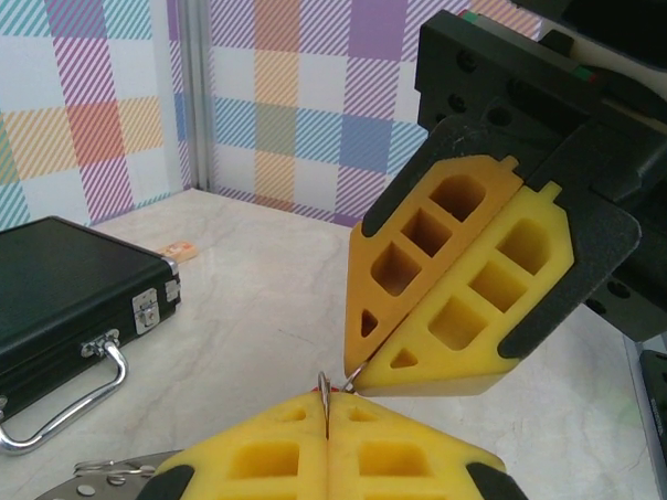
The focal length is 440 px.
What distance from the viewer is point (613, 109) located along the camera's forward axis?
100 mm

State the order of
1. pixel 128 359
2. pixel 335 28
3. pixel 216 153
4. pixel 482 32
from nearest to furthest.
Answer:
pixel 482 32 → pixel 128 359 → pixel 335 28 → pixel 216 153

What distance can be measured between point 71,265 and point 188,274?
14.8 cm

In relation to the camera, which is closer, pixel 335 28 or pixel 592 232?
pixel 592 232

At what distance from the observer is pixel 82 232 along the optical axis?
469mm

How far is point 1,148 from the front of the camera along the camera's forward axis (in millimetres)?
541

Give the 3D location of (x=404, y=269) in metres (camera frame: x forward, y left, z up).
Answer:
(0.110, -0.018, -0.005)

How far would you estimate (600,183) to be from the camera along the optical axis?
0.09 meters

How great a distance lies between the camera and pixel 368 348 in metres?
0.10

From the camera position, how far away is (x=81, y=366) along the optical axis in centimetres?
35.9

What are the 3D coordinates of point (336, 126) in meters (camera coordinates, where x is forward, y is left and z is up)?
(0.745, -0.005, 0.212)

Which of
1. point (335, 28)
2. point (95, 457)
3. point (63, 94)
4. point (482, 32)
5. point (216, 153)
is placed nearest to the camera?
point (482, 32)

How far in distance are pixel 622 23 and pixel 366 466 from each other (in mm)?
93

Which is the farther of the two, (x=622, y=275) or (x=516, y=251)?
(x=622, y=275)

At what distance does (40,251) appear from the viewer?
1.393 ft

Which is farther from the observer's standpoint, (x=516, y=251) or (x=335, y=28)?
(x=335, y=28)

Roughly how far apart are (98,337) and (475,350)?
1.169 ft

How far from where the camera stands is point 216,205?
754 millimetres

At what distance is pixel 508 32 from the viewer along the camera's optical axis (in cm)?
11.6

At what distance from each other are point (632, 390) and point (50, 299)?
0.52 meters

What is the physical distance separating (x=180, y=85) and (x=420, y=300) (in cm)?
82.1

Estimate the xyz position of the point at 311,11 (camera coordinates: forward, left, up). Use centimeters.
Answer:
(69.0, 3.4, 38.0)

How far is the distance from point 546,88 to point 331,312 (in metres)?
0.40
